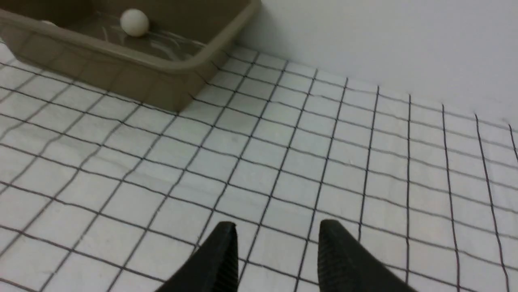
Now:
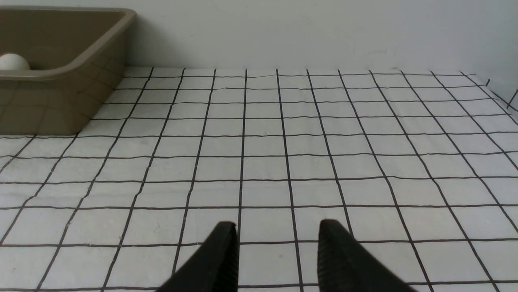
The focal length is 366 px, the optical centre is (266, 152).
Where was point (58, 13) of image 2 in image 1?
out of view
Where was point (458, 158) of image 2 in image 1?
out of view
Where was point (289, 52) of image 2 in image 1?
out of view
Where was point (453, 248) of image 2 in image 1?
out of view
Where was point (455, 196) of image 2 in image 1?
out of view
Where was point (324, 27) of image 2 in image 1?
out of view
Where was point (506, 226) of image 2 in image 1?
out of view
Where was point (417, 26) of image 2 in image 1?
out of view
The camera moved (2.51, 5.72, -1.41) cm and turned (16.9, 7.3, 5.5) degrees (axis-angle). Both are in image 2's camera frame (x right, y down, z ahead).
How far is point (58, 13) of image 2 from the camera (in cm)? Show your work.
In image 1: out of view, so can't triangulate
Depth by eye ≈ 51.4 cm
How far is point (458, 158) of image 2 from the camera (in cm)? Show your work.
In image 1: out of view, so can't triangulate
Depth by eye ≈ 39.8 cm
